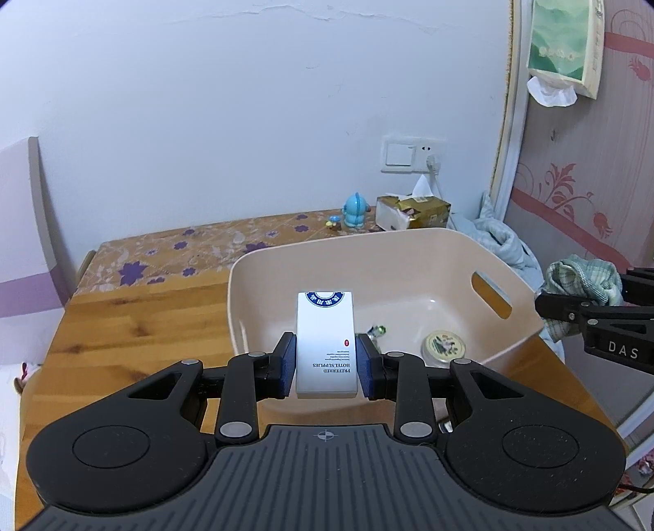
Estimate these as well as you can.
The depth of point <228, 209> is 644 mm.
From where the picture was taken, the glossy white rectangular box located at <325, 343> is about 143 mm away.
From the glossy white rectangular box located at <325, 343> to point <244, 260> it is 197 mm.
Point <291, 38> sits 480 mm from the camera.
Taking depth into account, point <228, 209> and point <524, 221> are 805 mm apart.
The camera is separated from point <524, 221> by 757 mm.
Of the two, point <244, 260> and point <140, 125>, the one nearest the camera is point <244, 260>.
In terms of distance to the camera, between point <396, 249> and point <452, 142> the larger belongs to point <452, 142>.
